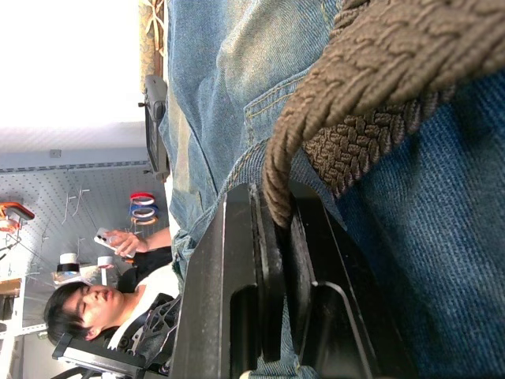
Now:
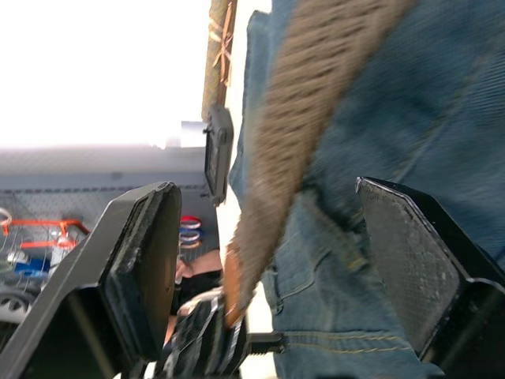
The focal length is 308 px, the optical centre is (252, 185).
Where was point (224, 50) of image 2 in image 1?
[156, 16]
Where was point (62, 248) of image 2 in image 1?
[5, 232]
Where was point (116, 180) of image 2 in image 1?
[55, 158]
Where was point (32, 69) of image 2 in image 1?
out of view
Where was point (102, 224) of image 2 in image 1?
on the gripper
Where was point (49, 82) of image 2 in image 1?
out of view
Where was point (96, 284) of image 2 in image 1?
on the gripper
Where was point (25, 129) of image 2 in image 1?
out of view
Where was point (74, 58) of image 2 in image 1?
out of view
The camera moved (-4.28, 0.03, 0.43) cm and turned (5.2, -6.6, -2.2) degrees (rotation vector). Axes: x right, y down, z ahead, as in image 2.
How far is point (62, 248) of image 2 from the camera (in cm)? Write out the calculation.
Match in image 1: (5, 232)
Lens distortion: too large to triangulate
Depth by eye ≈ 102.3 cm
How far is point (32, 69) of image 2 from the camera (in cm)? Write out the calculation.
Match in image 1: out of view, so can't triangulate
Depth by eye ≈ 67.2 cm
